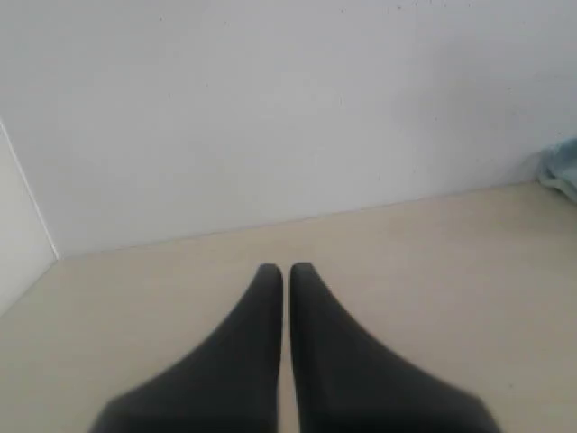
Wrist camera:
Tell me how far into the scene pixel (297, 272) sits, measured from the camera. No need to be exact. 4 in
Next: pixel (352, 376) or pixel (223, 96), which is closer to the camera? pixel (352, 376)
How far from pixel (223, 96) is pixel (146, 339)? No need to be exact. 13 in
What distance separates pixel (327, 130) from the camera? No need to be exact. 26 in
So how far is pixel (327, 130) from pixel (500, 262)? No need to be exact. 12 in
